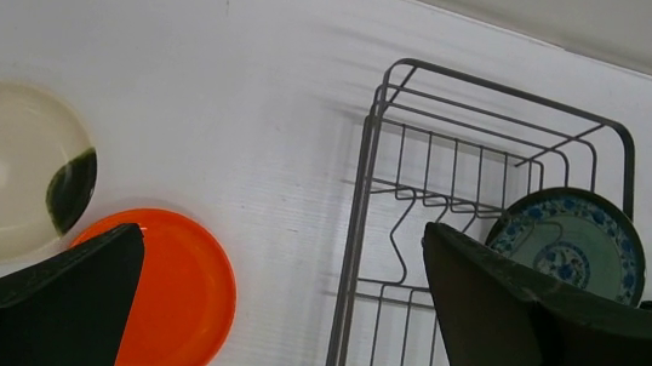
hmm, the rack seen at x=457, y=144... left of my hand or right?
My answer: right.
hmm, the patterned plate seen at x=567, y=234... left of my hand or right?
My answer: right.
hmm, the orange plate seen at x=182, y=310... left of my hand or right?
My answer: left.
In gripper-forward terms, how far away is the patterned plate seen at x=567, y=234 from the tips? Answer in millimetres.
About 151 millimetres along the axis.
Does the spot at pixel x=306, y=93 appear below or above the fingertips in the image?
In the image, the spot at pixel x=306, y=93 is above the fingertips.
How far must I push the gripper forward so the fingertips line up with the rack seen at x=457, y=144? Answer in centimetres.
That'd be 27.0 centimetres.
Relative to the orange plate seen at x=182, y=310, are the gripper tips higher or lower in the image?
In the image, the gripper tips appear higher than the orange plate seen at x=182, y=310.
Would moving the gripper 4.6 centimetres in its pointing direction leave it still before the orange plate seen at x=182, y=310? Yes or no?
yes
